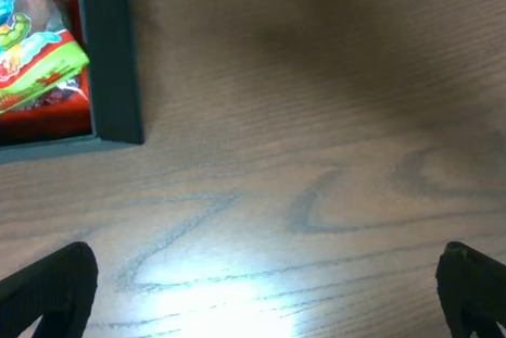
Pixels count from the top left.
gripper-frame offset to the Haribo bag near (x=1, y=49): 5.6 inches left, 1.5 inches up, 4.7 inches forward
